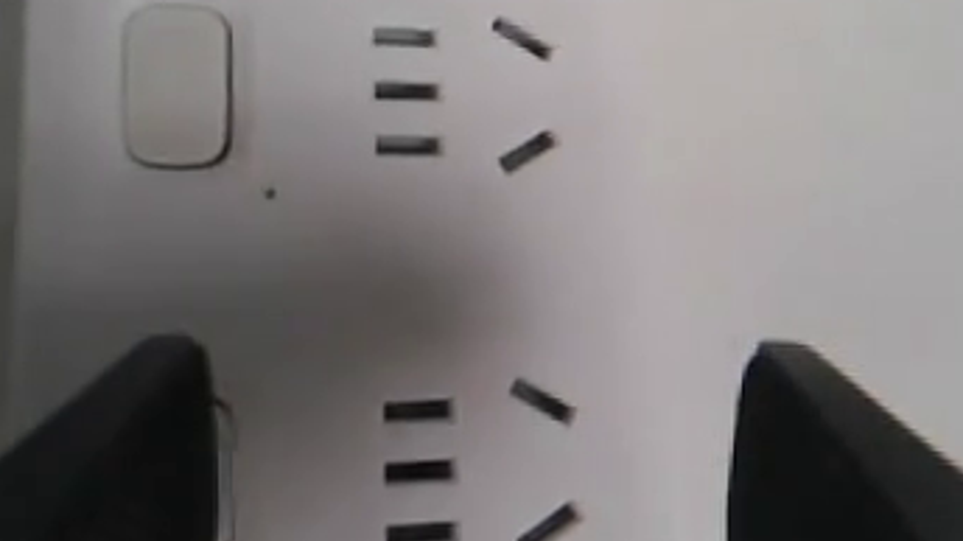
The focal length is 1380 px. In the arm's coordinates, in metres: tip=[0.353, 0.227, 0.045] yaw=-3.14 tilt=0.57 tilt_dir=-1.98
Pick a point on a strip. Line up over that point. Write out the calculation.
Strip: pixel (564, 517)
Going straight down, the gripper lands at: (395, 476)
Error right in the picture: about 0.020 m
Error up in the picture: about -0.005 m
Picture right, in the arm's axes = (cos(yaw), sin(yaw)) = (cos(-3.14), sin(-3.14)) = (-1.000, -0.002)
Picture up, in the arm's axes = (-sin(yaw), cos(yaw)) = (0.002, -1.000)
Move = error right * picture right + error up * picture up = 0.020 * (-1.000, -0.002) + (-0.005) * (0.002, -1.000) = (-0.020, 0.005) m
Goal = tip + move = (0.353, 0.227) + (-0.020, 0.005) = (0.333, 0.232) m
Distance to move = sqrt((-0.020)^2 + 0.005^2) = 0.021 m
Lined up already (within 0.02 m)? 0.021 >= 0.02, so no
